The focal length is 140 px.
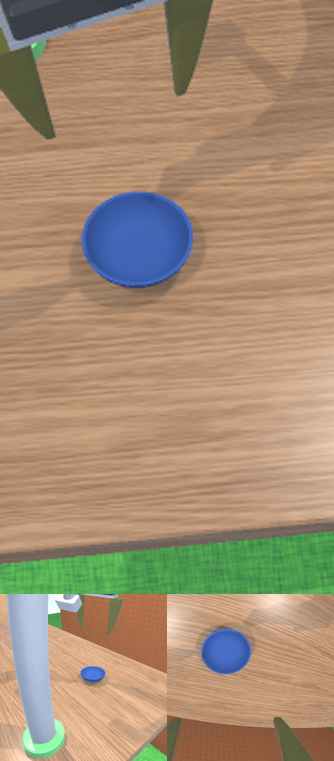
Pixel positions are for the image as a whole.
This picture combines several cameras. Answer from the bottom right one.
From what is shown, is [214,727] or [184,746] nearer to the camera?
[184,746]

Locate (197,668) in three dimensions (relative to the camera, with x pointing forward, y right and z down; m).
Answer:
(0.271, -0.105, -0.018)

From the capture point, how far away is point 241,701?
1.138ft

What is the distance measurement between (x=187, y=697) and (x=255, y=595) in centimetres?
26.3

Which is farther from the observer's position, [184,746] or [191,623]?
[184,746]

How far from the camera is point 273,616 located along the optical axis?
0.785 feet

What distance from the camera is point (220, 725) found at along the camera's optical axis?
711 mm

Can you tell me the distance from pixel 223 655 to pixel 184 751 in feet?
1.637

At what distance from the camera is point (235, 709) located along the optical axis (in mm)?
358

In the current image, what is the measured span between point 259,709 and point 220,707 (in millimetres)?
102

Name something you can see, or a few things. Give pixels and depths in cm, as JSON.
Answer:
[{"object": "bowl", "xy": [226, 651], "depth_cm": 25.8}]

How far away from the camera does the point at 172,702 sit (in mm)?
311

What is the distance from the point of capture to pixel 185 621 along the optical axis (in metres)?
0.213

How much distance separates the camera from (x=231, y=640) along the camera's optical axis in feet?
0.813

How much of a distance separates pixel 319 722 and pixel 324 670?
258mm

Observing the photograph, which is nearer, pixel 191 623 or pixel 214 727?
pixel 191 623

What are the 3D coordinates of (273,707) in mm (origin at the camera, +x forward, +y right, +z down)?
(383, 65, 83)

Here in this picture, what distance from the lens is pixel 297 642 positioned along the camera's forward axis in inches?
11.01
